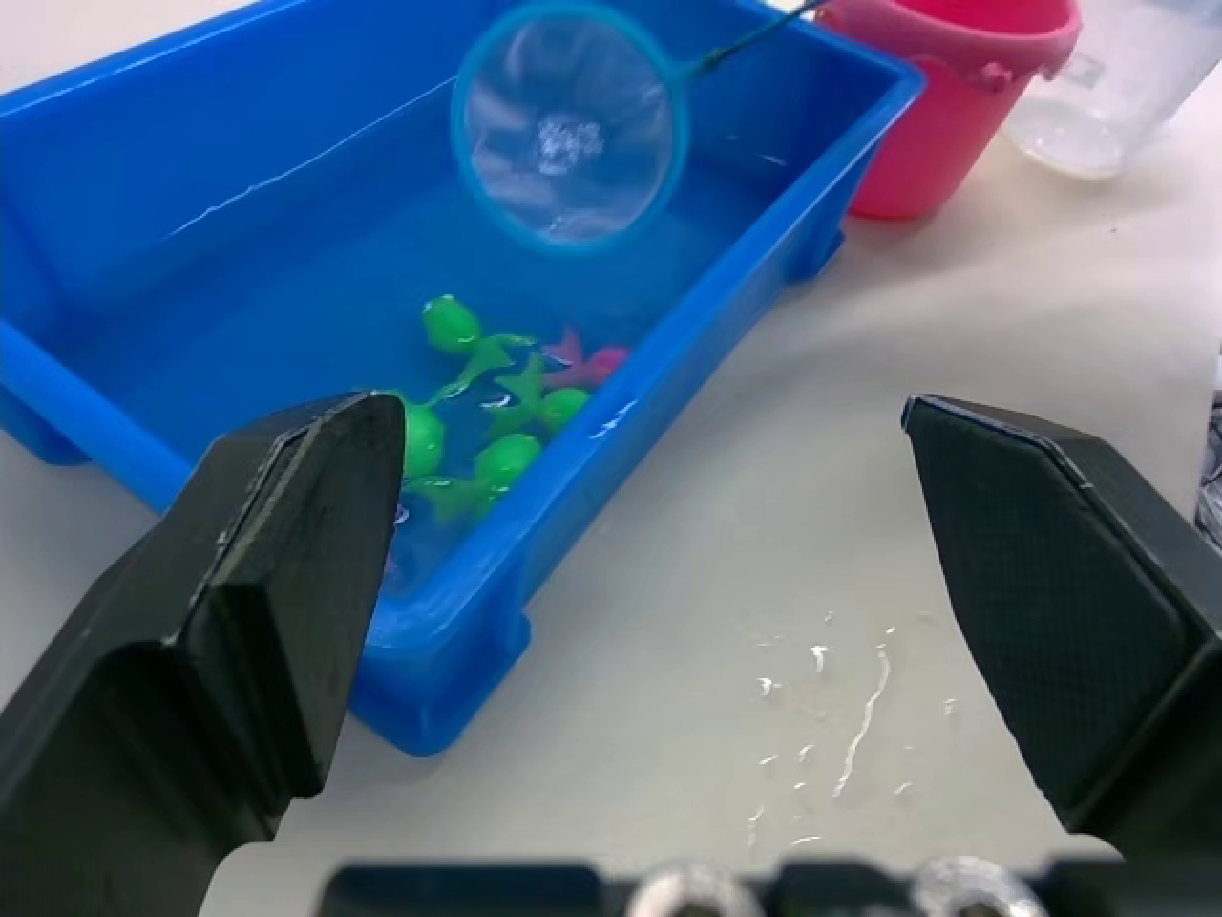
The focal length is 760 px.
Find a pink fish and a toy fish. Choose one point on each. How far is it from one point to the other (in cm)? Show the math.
Pink fish: at (583, 373), depth ≈ 25.0 cm
Toy fish: at (451, 325), depth ≈ 24.0 cm
Offset in the image plane ≈ 4.4 cm
Depth offset = 25.0 − 24.0 = 1.0 cm
Distance = √(offset in the image plane² + depth offset²) = √(4.4² + 1.0²) = 4.5 cm
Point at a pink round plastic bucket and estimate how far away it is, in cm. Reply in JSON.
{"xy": [978, 48], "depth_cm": 29.6}
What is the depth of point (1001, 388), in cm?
30.6
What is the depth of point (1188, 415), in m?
0.32
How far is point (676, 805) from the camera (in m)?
0.19
